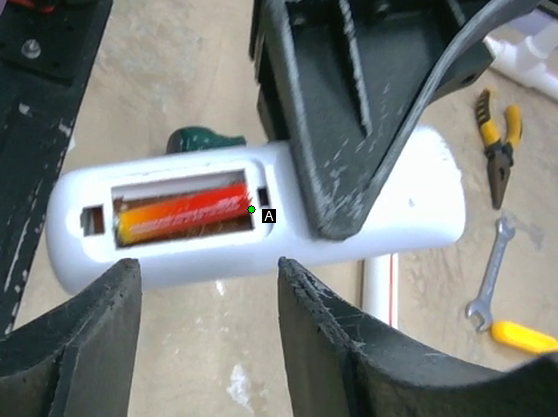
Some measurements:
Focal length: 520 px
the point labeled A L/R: Right
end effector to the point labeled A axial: 2.5 cm
